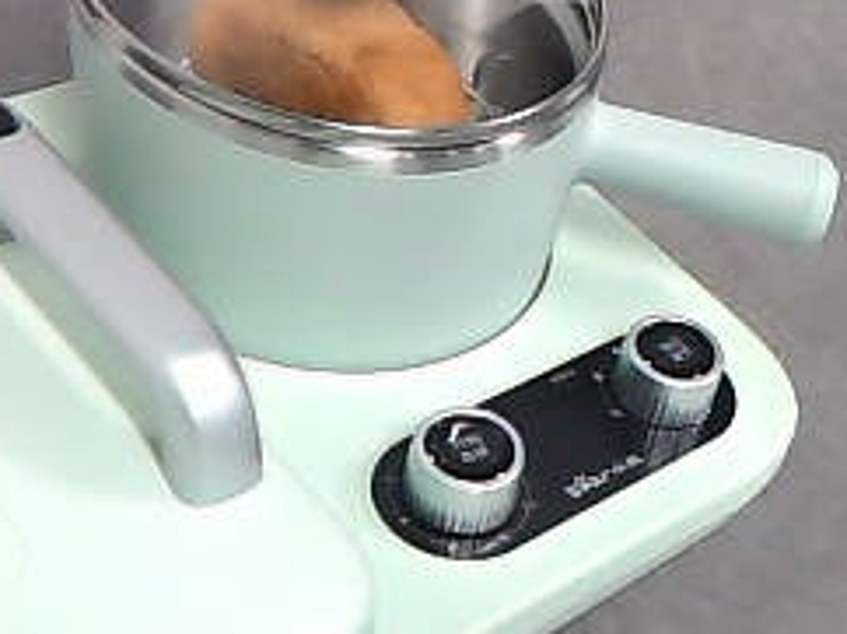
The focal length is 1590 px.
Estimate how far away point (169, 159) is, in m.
0.435
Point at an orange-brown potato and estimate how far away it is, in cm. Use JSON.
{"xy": [295, 36], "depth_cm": 45.6}
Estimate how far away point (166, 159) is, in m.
0.435
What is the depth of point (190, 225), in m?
0.448
